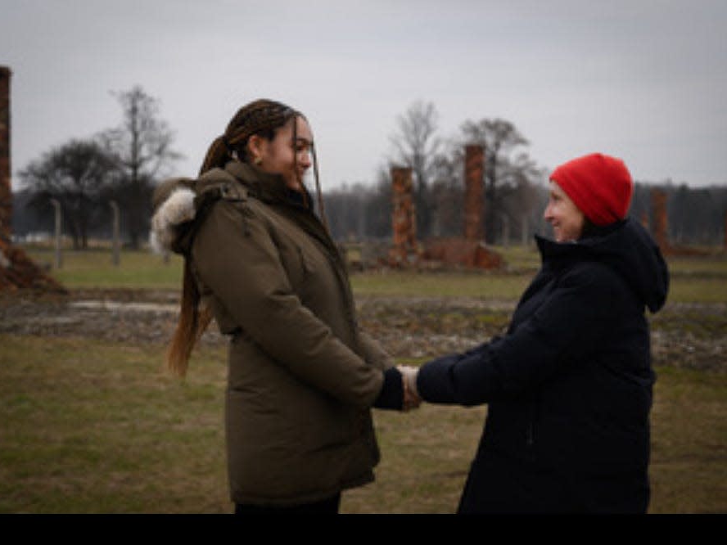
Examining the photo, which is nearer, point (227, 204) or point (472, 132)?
point (227, 204)

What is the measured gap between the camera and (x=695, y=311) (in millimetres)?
14246

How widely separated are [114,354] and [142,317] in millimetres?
3835

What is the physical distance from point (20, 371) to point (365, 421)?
663 centimetres

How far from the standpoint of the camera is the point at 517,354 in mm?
2162

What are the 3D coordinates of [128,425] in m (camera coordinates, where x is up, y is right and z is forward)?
(-1.23, -1.87, 6.07)

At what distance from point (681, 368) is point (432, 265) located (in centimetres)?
1922

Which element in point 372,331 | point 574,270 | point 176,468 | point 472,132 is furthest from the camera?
point 472,132

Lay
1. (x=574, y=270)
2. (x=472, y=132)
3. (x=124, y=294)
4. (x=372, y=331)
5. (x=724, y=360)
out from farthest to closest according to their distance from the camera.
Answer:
(x=472, y=132) > (x=124, y=294) > (x=372, y=331) > (x=724, y=360) > (x=574, y=270)

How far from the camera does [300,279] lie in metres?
2.38

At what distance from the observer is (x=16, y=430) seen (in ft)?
19.2

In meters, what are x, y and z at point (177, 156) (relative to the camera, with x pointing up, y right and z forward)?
(8.76, -14.08, 57.47)

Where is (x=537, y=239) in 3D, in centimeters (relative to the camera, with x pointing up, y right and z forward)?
(10, 53, 233)

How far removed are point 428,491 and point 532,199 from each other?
196ft

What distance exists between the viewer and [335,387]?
2.32 metres

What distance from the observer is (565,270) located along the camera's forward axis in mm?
2229

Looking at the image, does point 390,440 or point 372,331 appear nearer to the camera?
point 390,440

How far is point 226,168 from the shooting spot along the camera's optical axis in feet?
8.23

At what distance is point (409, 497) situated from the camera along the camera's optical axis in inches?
182

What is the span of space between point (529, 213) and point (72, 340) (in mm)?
60276

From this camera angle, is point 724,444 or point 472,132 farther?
point 472,132

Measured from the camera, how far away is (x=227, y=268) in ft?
7.44

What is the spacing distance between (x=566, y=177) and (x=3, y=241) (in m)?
18.5
